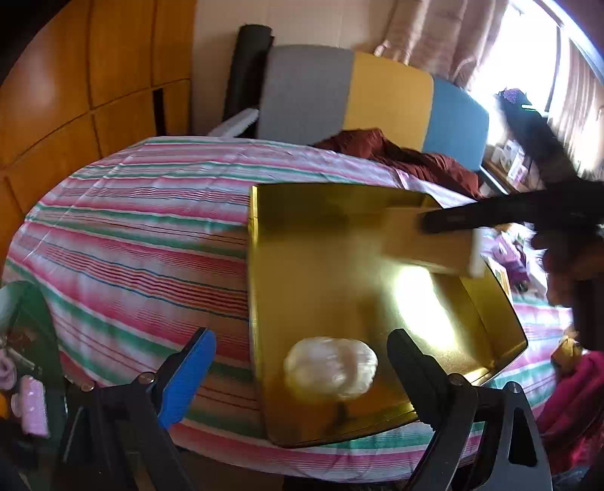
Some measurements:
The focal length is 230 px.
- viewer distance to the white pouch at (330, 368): 14.7 centimeters
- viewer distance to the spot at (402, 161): 59.5 centimeters
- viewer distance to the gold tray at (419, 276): 26.7 centimeters
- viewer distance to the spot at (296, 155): 46.5 centimeters
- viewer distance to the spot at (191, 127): 112.3 centimeters
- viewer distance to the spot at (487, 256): 33.0 centimeters
